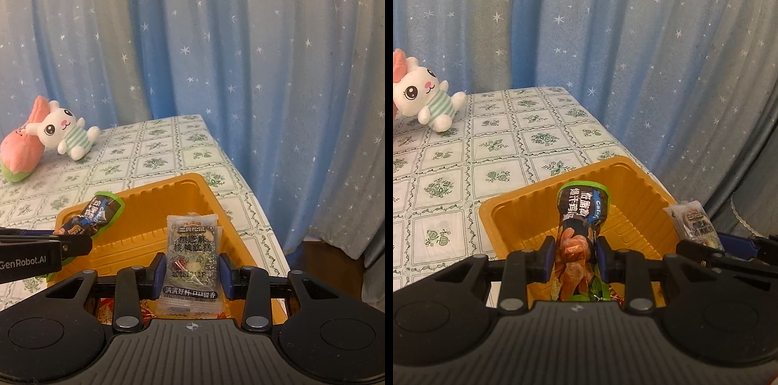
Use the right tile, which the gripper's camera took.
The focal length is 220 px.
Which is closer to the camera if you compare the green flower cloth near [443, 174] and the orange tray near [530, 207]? the orange tray
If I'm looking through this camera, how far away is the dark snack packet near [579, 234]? roughly 5.7 inches
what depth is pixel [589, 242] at roughly 5.6 inches
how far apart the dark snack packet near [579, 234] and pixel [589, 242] roughly 0.3 inches
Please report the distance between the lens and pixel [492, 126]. roughly 16.2 inches
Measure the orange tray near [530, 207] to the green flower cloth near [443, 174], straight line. roughly 7.1 inches
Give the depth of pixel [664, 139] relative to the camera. roughly 31.8 inches
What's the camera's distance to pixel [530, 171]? roughly 13.4 inches
